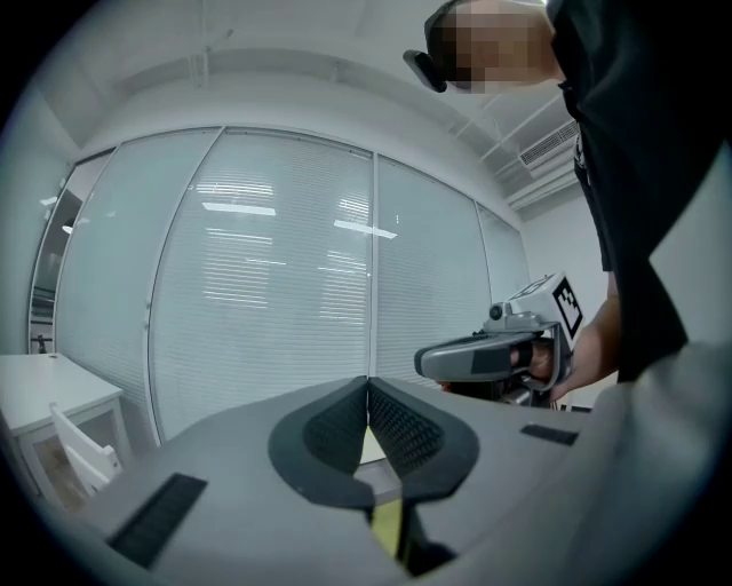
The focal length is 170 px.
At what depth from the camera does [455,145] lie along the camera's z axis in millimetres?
1570

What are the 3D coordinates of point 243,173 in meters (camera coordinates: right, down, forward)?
(-0.691, -0.681, 0.734)

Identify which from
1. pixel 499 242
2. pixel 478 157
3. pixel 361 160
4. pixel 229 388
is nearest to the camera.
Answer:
pixel 229 388

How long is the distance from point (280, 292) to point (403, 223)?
0.830 m

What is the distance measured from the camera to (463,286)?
115.6 centimetres

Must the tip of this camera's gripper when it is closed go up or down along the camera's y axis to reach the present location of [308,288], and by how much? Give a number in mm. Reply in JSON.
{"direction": "up", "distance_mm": 76}

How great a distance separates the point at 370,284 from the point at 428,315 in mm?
411

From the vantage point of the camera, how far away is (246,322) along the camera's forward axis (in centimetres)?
66.6

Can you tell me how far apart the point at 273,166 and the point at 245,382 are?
1158 mm

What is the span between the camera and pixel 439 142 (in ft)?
4.725

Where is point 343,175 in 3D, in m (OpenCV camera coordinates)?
(-0.137, -0.745, 0.959)

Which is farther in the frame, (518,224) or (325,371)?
(518,224)

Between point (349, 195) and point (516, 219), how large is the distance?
7.766 feet

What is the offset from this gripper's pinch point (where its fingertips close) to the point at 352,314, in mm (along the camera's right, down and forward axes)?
(-71, 49, 741)

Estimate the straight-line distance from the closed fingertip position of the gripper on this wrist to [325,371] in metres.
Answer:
0.748

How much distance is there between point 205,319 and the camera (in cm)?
59.3

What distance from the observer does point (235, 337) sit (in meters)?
0.637

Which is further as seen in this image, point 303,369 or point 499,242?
point 499,242

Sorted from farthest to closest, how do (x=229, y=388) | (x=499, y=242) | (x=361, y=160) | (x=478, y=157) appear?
(x=478, y=157) > (x=499, y=242) > (x=361, y=160) > (x=229, y=388)

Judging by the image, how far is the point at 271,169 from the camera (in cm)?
80.1

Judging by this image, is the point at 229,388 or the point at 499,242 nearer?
the point at 229,388

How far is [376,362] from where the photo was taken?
84.5 centimetres

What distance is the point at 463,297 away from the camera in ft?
3.740

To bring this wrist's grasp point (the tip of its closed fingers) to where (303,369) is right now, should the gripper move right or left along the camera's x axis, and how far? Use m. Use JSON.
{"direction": "left", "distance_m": 0.290}

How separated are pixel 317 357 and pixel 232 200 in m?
0.911

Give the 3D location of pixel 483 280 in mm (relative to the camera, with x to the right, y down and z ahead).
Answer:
(966, -105, 1254)

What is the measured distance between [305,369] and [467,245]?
4.658ft
